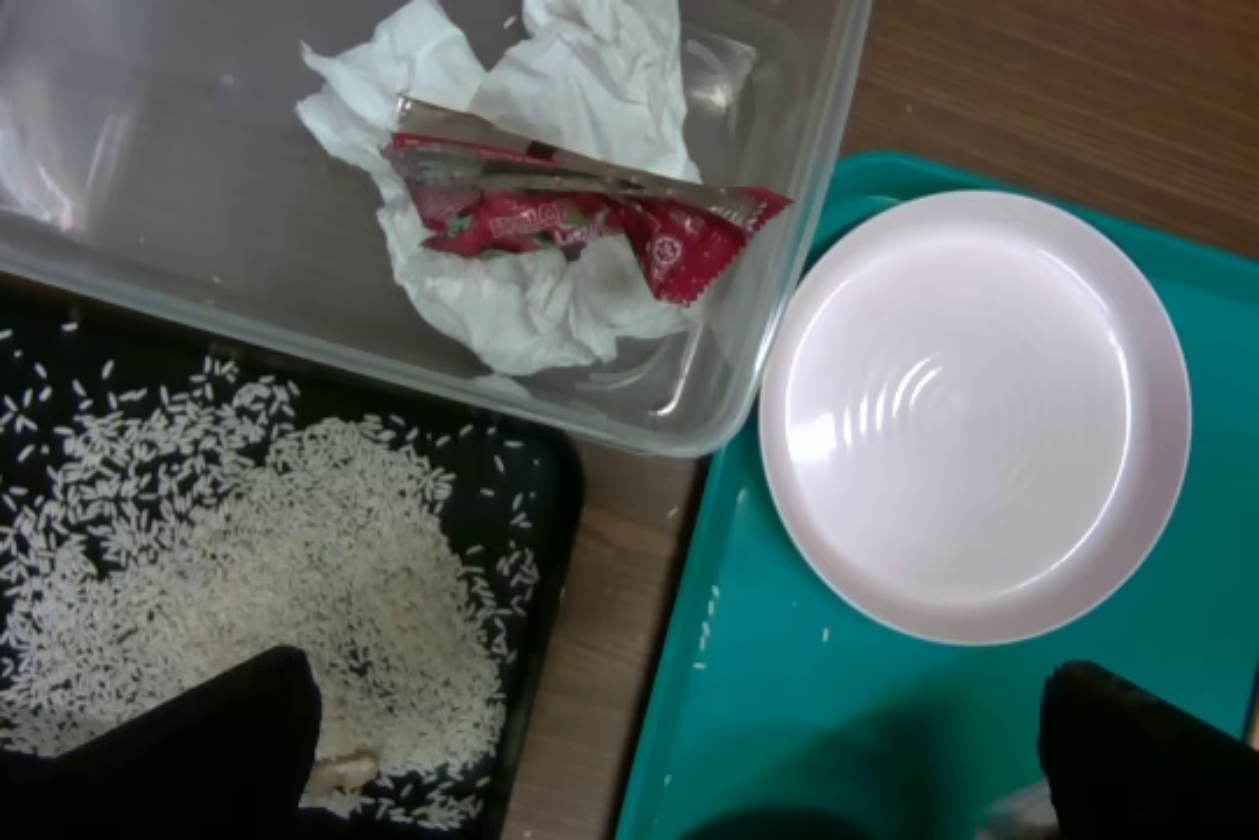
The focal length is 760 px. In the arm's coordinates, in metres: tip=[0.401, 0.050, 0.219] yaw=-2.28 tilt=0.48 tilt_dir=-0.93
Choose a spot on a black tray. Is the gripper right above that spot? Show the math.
Black tray: at (155, 351)
Spot straight below the gripper: (617, 509)
Offset right in the image ≈ -0.182 m
Offset up in the image ≈ 0.062 m
Image right, in the arm's axes = (cos(yaw), sin(yaw)) = (cos(-2.28), sin(-2.28)) = (-0.651, -0.759)
Image up, in the arm's axes = (-sin(yaw), cos(yaw)) = (0.759, -0.651)
Move = offset right × image right + offset up × image up = -0.182 × (-0.651, -0.759) + 0.062 × (0.759, -0.651) = (0.166, 0.098) m
Goal = tip + move = (0.401, 0.050) + (0.166, 0.098) = (0.567, 0.148) m
Length of the move = √(0.166² + 0.098²) = 0.193 m
Lined up (within 0.02 m)? 0.193 ≥ 0.02, so no
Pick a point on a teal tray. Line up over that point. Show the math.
Teal tray: at (859, 731)
Spot straight below the gripper: (617, 509)
Offset right in the image ≈ 0.105 m
Offset up in the image ≈ -0.096 m
Image right, in the arm's axes = (cos(yaw), sin(yaw)) = (cos(-2.28), sin(-2.28)) = (-0.651, -0.759)
Image up, in the arm's axes = (-sin(yaw), cos(yaw)) = (0.759, -0.651)
Move = offset right × image right + offset up × image up = 0.105 × (-0.651, -0.759) + (-0.096) × (0.759, -0.651) = (-0.141, -0.017) m
Goal = tip + move = (0.401, 0.050) + (-0.141, -0.017) = (0.260, 0.033) m
Length of the move = √((-0.141)² + (-0.017)²) = 0.142 m
Lined up before the move (within 0.02 m)? 0.142 ≥ 0.02, so no
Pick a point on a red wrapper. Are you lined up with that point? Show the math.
Red wrapper: at (511, 197)
Spot straight below the gripper: (617, 509)
Offset right in the image ≈ -0.039 m
Offset up in the image ≈ 0.110 m
Image right, in the arm's axes = (cos(yaw), sin(yaw)) = (cos(-2.28), sin(-2.28)) = (-0.651, -0.759)
Image up, in the arm's axes = (-sin(yaw), cos(yaw)) = (0.759, -0.651)
Move = offset right × image right + offset up × image up = -0.039 × (-0.651, -0.759) + 0.110 × (0.759, -0.651) = (0.109, -0.042) m
Goal = tip + move = (0.401, 0.050) + (0.109, -0.042) = (0.510, 0.008) m
Length of the move = √(0.109² + (-0.042)²) = 0.117 m
Lined up (within 0.02 m)? 0.117 ≥ 0.02, so no
